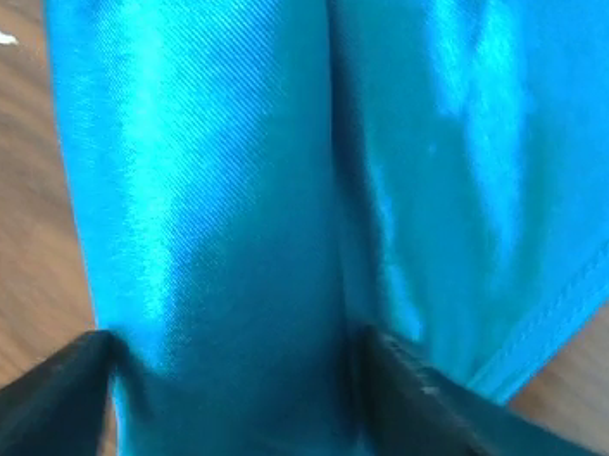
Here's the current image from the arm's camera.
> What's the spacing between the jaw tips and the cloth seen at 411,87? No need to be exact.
about 6cm
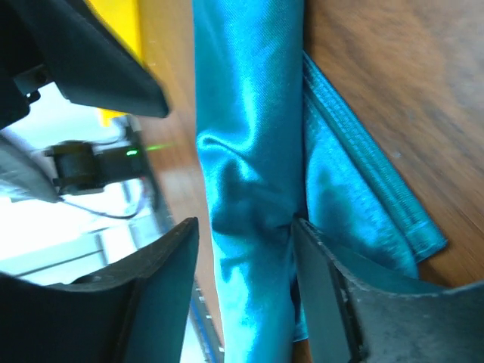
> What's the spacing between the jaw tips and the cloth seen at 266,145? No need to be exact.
about 4cm
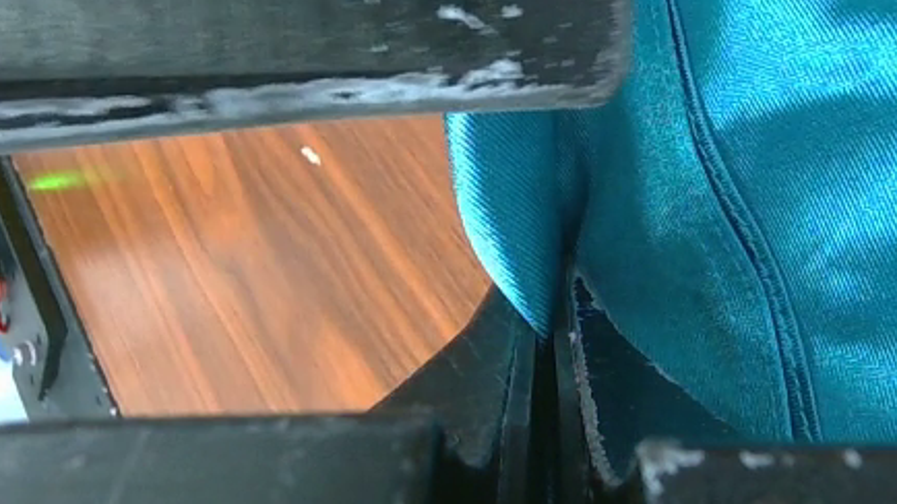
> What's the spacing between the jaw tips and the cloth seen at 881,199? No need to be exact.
about 6cm
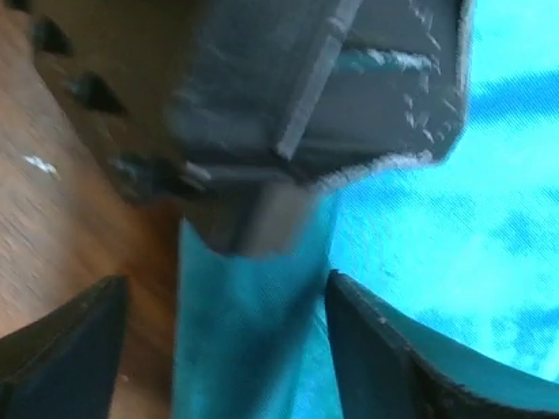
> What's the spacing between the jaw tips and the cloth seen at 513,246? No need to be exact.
about 9cm
